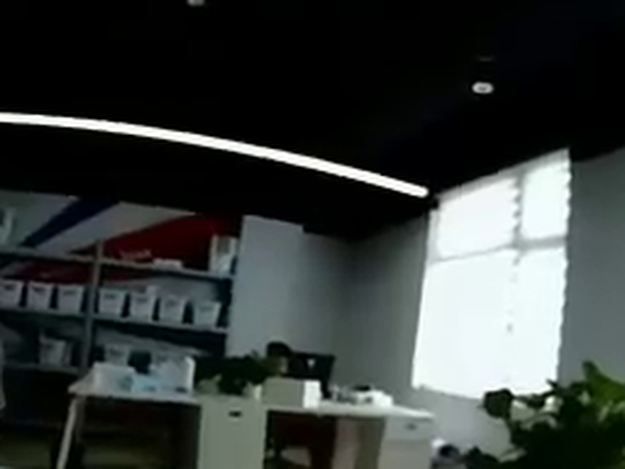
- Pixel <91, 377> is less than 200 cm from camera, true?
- no
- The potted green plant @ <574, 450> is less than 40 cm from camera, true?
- no
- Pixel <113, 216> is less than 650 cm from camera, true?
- yes
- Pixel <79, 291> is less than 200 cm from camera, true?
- no
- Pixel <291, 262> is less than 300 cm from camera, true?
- no
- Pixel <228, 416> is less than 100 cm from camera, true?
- no
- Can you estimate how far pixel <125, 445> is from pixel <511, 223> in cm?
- 333 cm
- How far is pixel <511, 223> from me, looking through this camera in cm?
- 364 cm
